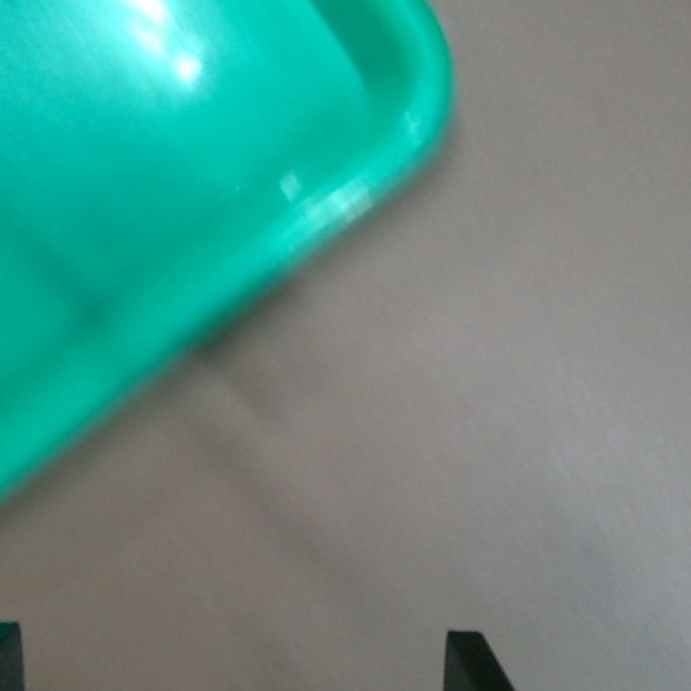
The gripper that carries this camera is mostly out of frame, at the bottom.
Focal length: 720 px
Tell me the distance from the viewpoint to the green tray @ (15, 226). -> Approx. 23.3 centimeters.
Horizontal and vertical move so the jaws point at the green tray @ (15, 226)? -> Left 7.6 centimeters, up 11.2 centimeters.
